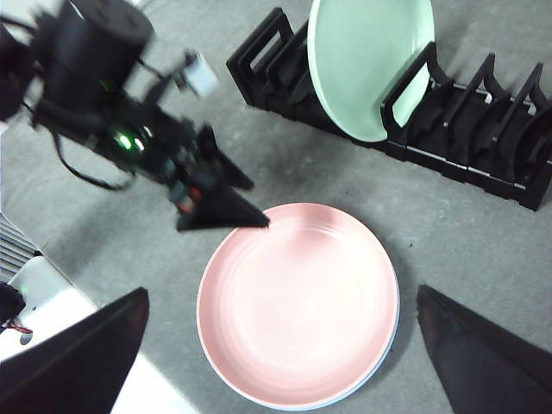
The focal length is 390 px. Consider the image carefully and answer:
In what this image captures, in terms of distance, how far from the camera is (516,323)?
339 mm

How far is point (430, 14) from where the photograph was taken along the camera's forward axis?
44.8 cm

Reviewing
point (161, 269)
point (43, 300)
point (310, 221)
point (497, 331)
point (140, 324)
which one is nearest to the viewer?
point (497, 331)

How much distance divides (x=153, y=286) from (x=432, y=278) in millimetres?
316

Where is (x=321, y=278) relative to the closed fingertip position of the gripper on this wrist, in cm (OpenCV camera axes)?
(3.9, 4.6, 28.1)

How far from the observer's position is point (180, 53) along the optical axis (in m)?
0.707

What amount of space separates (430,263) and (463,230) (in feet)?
0.158

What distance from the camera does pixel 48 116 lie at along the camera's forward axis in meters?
0.285

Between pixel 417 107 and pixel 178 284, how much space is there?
1.144ft

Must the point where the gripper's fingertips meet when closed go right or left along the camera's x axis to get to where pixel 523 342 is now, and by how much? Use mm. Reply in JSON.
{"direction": "right", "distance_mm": 52}

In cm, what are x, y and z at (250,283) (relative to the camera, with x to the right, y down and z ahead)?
(-3.5, 8.5, 42.3)

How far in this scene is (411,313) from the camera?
1.211ft

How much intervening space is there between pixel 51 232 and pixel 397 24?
1.791ft

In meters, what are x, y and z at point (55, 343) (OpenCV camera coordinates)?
(-0.051, 0.031, 0.088)

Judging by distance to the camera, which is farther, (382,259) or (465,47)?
(465,47)

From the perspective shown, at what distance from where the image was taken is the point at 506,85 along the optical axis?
462 millimetres

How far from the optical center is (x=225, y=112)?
23.24 inches

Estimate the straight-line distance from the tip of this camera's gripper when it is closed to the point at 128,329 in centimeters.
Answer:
4.6

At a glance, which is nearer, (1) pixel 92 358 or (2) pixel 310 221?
(1) pixel 92 358

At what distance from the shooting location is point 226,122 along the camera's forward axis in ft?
1.904

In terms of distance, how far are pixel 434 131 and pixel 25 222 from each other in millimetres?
601

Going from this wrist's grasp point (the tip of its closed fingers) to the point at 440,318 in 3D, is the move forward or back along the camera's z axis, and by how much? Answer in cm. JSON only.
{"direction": "back", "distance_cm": 1.8}

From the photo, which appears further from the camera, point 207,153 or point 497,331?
point 207,153

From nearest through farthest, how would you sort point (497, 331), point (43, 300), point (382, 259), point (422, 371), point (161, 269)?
point (497, 331)
point (422, 371)
point (382, 259)
point (161, 269)
point (43, 300)

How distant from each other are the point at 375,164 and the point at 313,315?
194mm

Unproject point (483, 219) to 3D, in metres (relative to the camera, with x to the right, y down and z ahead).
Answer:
(0.201, 0.014, 0.393)

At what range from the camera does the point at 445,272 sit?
37.8 cm
